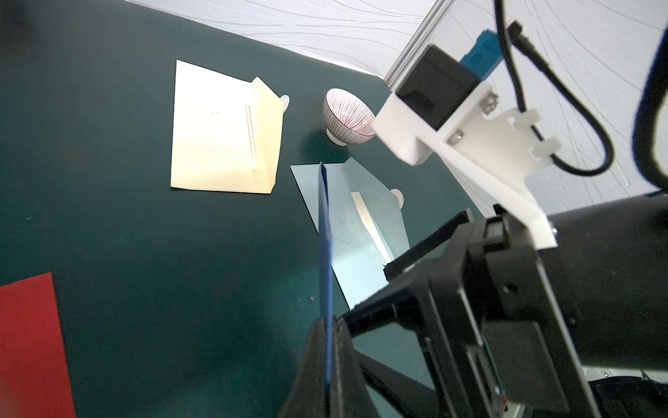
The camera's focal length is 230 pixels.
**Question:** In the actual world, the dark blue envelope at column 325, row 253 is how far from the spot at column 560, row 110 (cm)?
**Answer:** 66.8 centimeters

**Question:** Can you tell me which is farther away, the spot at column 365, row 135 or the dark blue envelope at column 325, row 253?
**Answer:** the spot at column 365, row 135

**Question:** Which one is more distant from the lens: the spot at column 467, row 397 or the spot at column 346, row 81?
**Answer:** the spot at column 346, row 81

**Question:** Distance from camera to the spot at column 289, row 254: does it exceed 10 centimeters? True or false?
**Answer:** true

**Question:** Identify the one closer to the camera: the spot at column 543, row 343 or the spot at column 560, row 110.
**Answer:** the spot at column 543, row 343

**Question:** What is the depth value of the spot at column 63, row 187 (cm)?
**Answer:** 20.2 centimeters

